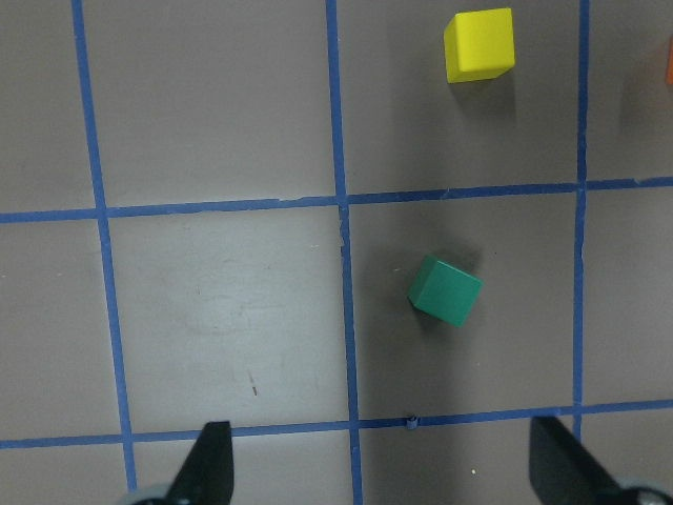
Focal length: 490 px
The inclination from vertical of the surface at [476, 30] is 88 degrees.
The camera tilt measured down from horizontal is 82 degrees.
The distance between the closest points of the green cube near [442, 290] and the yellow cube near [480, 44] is 163 mm.
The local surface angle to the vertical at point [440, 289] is 83 degrees.
